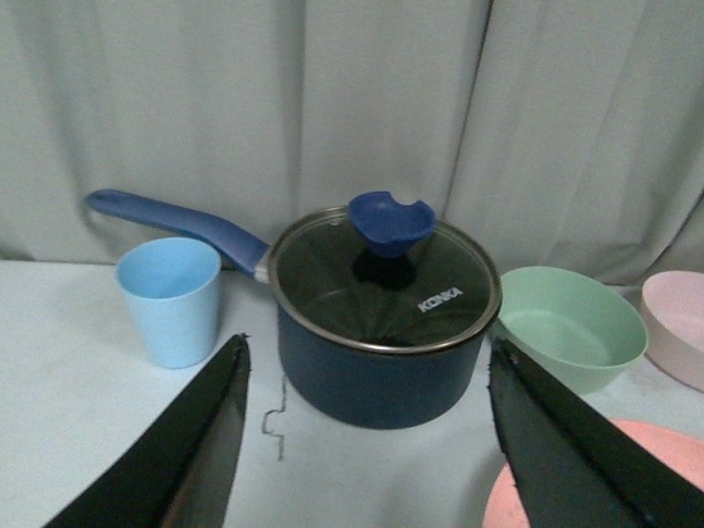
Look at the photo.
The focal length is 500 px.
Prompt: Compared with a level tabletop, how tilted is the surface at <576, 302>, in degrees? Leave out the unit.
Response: 66

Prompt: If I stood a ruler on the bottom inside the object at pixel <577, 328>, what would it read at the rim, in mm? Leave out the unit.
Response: 44

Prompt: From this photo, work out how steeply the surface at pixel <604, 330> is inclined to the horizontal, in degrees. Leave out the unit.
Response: 67

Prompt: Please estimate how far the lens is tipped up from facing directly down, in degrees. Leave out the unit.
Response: 53

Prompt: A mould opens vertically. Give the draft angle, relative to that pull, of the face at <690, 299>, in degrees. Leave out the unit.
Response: 24

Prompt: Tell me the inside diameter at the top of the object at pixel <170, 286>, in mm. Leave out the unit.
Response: 70

